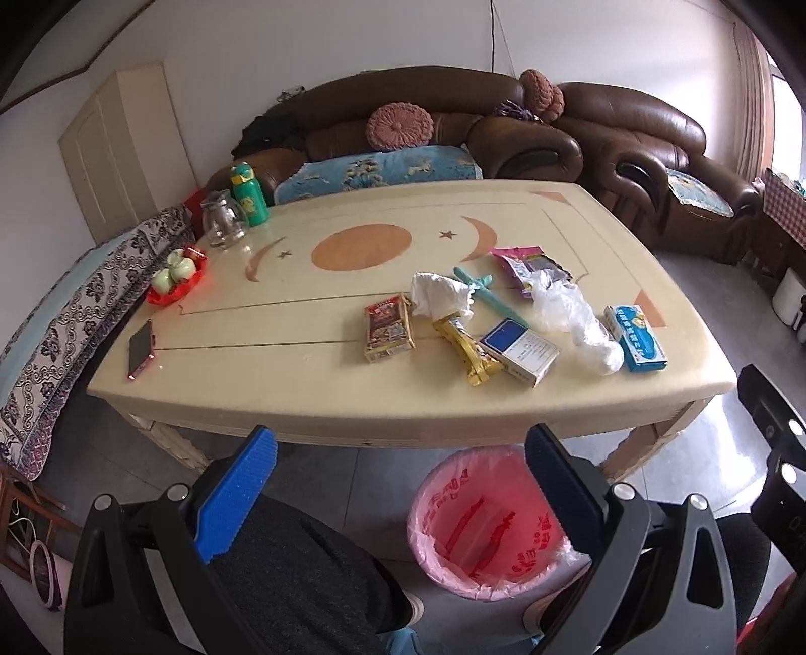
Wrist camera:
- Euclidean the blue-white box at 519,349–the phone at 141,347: 68 cm
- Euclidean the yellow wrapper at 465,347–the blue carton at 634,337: 24 cm
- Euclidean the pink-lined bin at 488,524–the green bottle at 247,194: 108 cm
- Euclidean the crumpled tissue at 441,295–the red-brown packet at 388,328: 8 cm
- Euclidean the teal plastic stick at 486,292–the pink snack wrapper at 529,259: 14 cm
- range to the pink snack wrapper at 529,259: 50 cm
